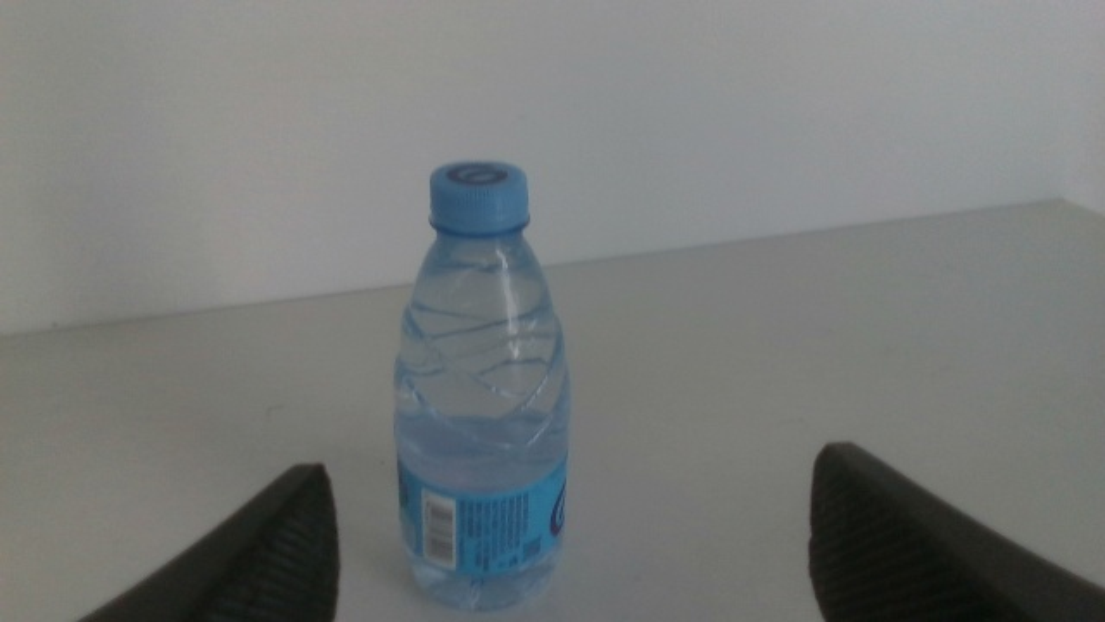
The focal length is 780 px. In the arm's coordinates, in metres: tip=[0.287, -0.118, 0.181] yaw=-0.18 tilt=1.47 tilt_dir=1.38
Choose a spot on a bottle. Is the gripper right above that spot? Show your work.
Bottle: pixel (480, 398)
Going straight down, the gripper lands: below the picture
Error right in the picture: about -0.024 m
Error up in the picture: about 0.136 m
Picture right, in the arm's axes = (cos(yaw), sin(yaw)) = (cos(-0.18), sin(-0.18)) = (0.984, -0.179)
Picture up, in the arm's axes = (-sin(yaw), cos(yaw)) = (0.179, 0.984)
Move = error right * picture right + error up * picture up = -0.024 * (0.984, -0.179) + 0.136 * (0.179, 0.984) = (0.001, 0.138) m
Goal = tip + move = (0.287, -0.118) + (0.001, 0.138) = (0.288, 0.020) m
Distance to move = sqrt(0.001^2 + 0.138^2) = 0.138 m
Lined up (within 0.02 m)? 0.138 >= 0.02, so no
